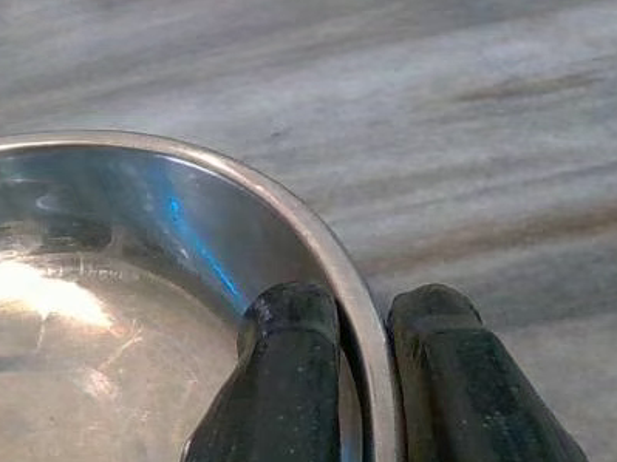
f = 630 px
Along the camera's viewing axis, the spot at (297, 167) is 19.1cm out.
Of the spot at (217, 421) and the spot at (427, 221), nearest the camera position is the spot at (217, 421).
The picture puts the spot at (531, 343) at a depth of 12.4cm.
The distance from the camera to the spot at (506, 285) comes out to 13.9cm.
